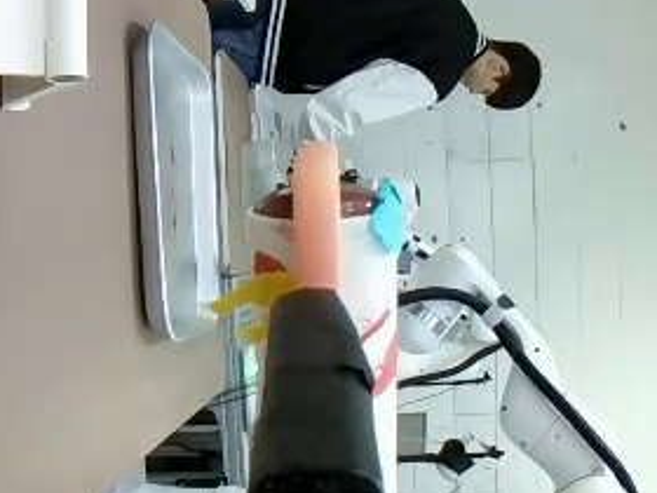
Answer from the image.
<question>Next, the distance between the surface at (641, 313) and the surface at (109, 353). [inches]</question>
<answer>130.2 in</answer>
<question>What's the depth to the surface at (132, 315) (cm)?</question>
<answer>85.5 cm</answer>
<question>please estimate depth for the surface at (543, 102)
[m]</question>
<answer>3.696 m</answer>
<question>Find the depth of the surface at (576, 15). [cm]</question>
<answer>366.6 cm</answer>
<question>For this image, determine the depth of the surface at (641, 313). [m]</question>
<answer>3.663 m</answer>
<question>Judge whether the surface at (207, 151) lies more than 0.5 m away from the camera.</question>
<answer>yes</answer>
